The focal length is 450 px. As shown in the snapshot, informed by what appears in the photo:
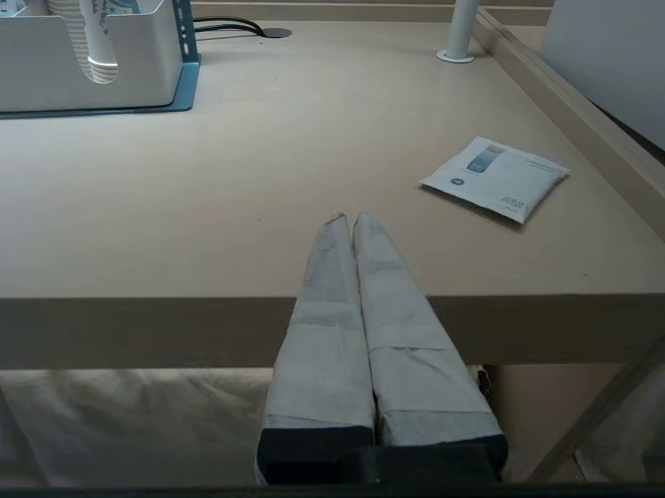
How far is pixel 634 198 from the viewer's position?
1.387 feet

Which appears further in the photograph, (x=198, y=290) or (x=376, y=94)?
(x=376, y=94)

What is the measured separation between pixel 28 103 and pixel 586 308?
0.60 meters

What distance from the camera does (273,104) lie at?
0.56m

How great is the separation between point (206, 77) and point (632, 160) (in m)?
0.51

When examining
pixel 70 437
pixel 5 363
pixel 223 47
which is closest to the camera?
pixel 5 363

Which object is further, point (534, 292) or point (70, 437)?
point (70, 437)

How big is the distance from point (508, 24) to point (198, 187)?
72.4cm

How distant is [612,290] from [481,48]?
0.54 m

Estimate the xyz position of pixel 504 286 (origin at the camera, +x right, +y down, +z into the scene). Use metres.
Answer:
(0.127, 0.028, 0.342)

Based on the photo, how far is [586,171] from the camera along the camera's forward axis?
47.1 cm

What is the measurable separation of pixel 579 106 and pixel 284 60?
0.40 meters

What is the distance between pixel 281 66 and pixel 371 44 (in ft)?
0.58

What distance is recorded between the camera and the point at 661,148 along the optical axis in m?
0.49

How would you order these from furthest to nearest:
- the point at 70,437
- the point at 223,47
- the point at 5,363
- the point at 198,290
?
the point at 223,47 → the point at 70,437 → the point at 5,363 → the point at 198,290

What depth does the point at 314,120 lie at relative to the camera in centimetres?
53.0

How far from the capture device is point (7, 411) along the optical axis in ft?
2.02

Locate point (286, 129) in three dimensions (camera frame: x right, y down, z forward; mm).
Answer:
(-52, -133, 510)

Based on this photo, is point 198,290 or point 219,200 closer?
point 198,290

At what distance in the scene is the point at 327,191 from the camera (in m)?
0.42

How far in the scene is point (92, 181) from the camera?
42.2 cm

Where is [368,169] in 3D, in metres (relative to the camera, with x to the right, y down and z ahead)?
(0.036, -0.078, 0.455)

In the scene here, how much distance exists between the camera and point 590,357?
409 millimetres
